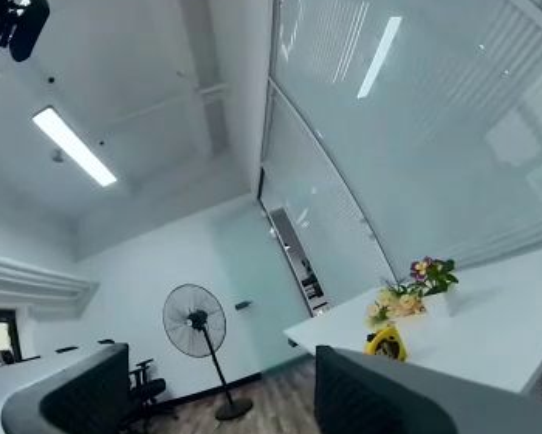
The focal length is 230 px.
quick q: the spot at pixel x=138, y=144 under 1.6 m from the cam?
Answer:
No.
Report the depth value at the spot at pixel x=132, y=248. [meters] Number only.
Answer:
2.96
If you measured from the camera, would the spot at pixel x=34, y=126 or the spot at pixel x=188, y=146 be closer?
Answer:
spot at pixel x=34, y=126
Work out whether the spot at pixel x=44, y=250 or the spot at pixel x=37, y=330 is the more distant one.
Answer:
spot at pixel x=44, y=250
How far is the spot at pixel x=270, y=58 from me, looking through this camera in meters? Number only.
Answer:
1.46
The spot at pixel x=132, y=248 to the spot at pixel x=34, y=126, how far in meters? Number only.
Answer:
2.04
